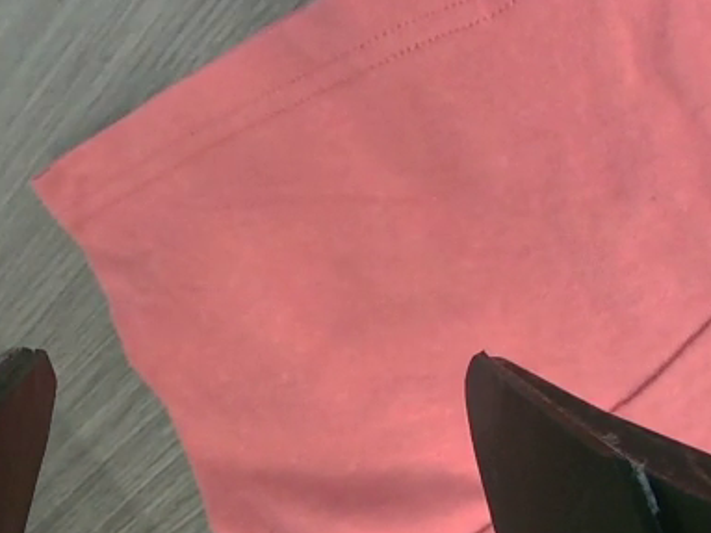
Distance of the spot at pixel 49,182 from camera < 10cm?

No.

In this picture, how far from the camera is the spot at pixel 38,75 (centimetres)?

About 22.7cm.

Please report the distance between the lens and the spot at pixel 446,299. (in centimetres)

About 21.0cm.

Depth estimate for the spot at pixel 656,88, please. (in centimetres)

About 18.8cm.

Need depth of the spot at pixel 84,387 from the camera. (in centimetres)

About 24.6cm.

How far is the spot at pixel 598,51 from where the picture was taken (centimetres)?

About 18.9cm.

